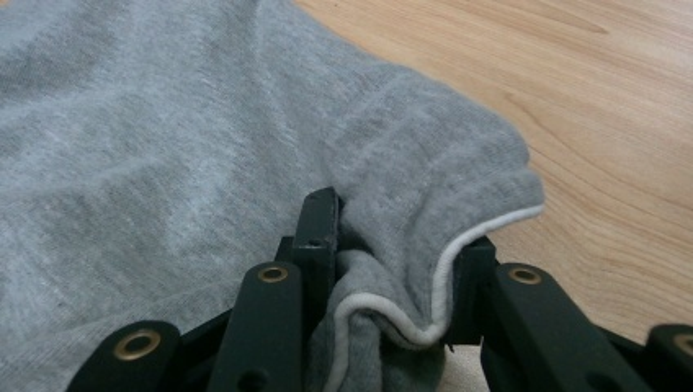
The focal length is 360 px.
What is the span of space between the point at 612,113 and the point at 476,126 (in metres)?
0.10

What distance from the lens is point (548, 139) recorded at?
0.14 metres

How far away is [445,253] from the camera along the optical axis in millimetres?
75

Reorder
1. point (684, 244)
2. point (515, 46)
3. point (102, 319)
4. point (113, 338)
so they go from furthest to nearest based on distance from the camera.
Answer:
point (515, 46) → point (684, 244) → point (102, 319) → point (113, 338)

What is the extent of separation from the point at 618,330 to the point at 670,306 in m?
0.02

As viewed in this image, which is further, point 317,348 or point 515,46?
point 515,46

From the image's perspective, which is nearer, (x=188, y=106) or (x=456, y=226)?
(x=456, y=226)

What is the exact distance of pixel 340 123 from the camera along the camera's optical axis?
9.9 cm

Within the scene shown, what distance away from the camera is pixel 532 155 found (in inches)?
5.30

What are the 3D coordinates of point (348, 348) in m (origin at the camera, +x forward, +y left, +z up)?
(0.070, -0.001, -0.030)

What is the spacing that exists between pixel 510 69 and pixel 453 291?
0.12 m

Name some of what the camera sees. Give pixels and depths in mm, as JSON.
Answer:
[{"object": "light wooden tabletop", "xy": [590, 106], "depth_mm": 143}, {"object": "soft grey knit cotton garment", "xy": [187, 138], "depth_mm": 115}]

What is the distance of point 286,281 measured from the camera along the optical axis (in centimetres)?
6.6

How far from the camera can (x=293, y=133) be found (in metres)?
0.11

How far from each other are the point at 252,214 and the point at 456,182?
2.13 inches

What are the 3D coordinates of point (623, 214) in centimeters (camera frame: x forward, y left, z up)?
(12.4, -9.8, -0.7)

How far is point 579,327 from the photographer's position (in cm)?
5.4

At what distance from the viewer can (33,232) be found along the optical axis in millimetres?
91
